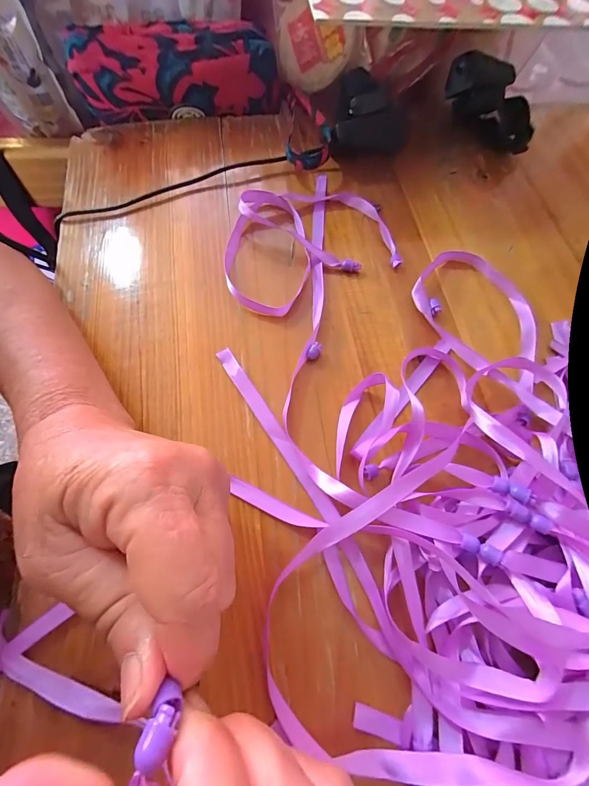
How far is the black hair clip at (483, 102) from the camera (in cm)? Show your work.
Endpoints: (473, 50), (514, 155)
Physical size ≈ 11.0 cm
Size in pixels = √((514 - 473)² + (155 - 50)²) = 113 px
Focal length ≈ 330 px
Distance = focal length · physical size / size in pixels = 330 · 11.0 / 113 = 32.1 cm
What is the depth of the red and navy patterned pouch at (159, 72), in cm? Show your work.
Endpoints: (71, 76), (277, 62)
Physical size ≈ 19.2 cm
Size in pixels = √((277 - 71)² + (76 - 62)²) = 206 px
Distance = focal length · physical size / size in pixels = 330 · 19.2 / 206 = 30.8 cm
